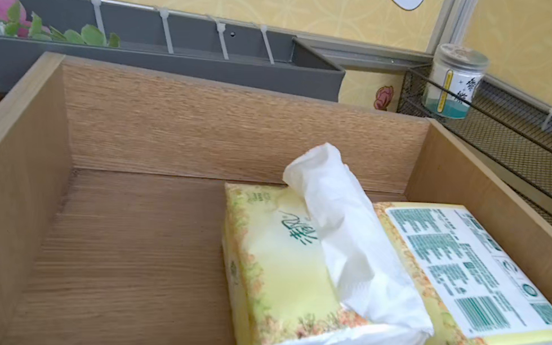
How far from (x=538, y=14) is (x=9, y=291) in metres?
0.71

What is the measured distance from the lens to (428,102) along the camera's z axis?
23.75 inches

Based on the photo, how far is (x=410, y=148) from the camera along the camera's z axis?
1.200 feet

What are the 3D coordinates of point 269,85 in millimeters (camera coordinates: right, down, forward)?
(-2, -78, 385)

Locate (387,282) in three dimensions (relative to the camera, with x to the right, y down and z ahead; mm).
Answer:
(56, 51, 175)

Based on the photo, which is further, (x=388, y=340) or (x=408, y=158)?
(x=408, y=158)

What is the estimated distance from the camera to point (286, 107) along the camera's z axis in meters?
0.33

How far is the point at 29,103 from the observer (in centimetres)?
22.7

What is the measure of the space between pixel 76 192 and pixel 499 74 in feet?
2.09

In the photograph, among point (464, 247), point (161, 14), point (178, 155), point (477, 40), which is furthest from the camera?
point (477, 40)

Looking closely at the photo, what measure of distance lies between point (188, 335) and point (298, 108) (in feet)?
0.62

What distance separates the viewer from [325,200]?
211 millimetres

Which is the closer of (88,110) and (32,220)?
(32,220)

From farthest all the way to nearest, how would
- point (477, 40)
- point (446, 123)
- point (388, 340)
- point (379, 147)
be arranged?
1. point (477, 40)
2. point (446, 123)
3. point (379, 147)
4. point (388, 340)

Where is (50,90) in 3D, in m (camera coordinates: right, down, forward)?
(-0.133, -0.045, 0.262)

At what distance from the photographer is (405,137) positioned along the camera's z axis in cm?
36.0

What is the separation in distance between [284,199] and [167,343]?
9.9 cm

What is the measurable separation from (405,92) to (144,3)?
42.8cm

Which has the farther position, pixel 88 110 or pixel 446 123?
pixel 446 123

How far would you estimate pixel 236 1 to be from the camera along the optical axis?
50.6 cm

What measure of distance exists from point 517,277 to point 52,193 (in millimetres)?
302

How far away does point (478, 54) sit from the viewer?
57.5 cm

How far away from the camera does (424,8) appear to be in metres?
0.66
